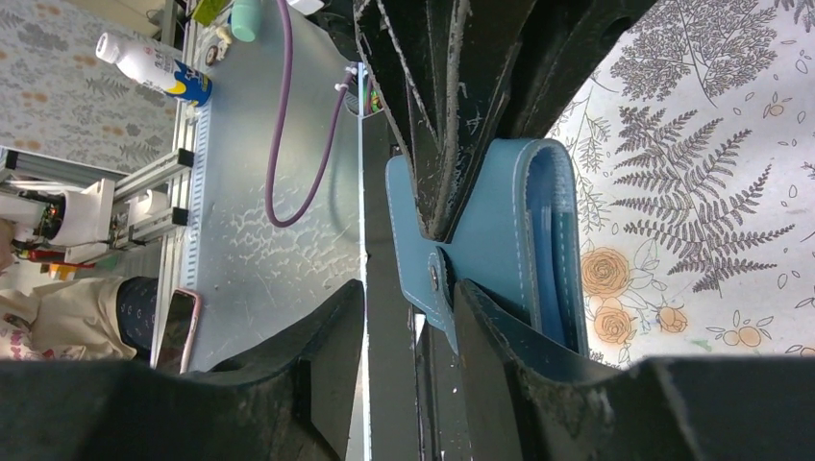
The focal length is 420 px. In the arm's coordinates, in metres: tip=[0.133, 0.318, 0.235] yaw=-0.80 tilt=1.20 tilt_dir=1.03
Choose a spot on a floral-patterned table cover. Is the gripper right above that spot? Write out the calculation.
Floral-patterned table cover: at (683, 129)
Spot straight below the gripper: (429, 289)
Gap right in the picture ≈ 0.097 m
Gap up in the picture ≈ 0.134 m
Picture right, in the arm's axes = (cos(yaw), sin(yaw)) = (cos(-0.80), sin(-0.80)) = (0.697, -0.717)
Picture up, in the arm's axes = (-sin(yaw), cos(yaw)) = (0.717, 0.697)
Move = gap right * picture right + gap up * picture up = 0.097 * (0.697, -0.717) + 0.134 * (0.717, 0.697) = (0.164, 0.024) m
Target = tip + move = (0.133, 0.318) + (0.164, 0.024) = (0.297, 0.342) m
Distance to move = sqrt(0.164^2 + 0.024^2) = 0.166 m
Lined up (within 0.02 m)? 0.166 >= 0.02, so no
